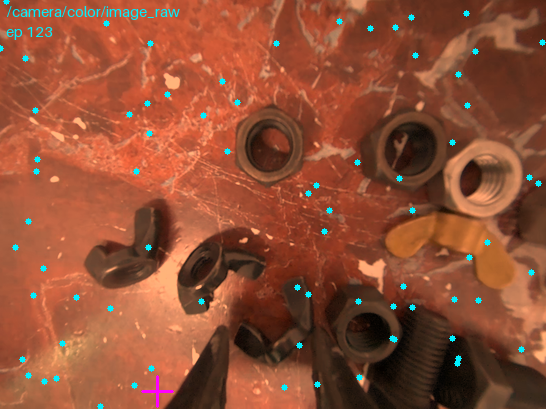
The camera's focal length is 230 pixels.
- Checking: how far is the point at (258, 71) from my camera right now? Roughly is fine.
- ~0.09 m.
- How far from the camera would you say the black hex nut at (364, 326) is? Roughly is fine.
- ~0.10 m.
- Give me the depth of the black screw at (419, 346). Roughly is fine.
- ~0.08 m.
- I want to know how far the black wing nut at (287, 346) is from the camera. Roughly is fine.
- ~0.09 m.
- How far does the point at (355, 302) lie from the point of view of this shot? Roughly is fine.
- ~0.09 m.
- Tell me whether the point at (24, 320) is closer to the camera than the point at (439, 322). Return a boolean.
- False
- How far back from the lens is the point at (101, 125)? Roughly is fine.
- ~0.09 m.
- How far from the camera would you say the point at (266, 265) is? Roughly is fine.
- ~0.10 m.
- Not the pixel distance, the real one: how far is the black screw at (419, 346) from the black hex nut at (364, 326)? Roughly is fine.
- ~0.02 m.
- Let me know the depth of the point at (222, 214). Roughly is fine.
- ~0.10 m.
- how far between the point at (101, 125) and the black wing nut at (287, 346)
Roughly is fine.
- ~0.11 m.
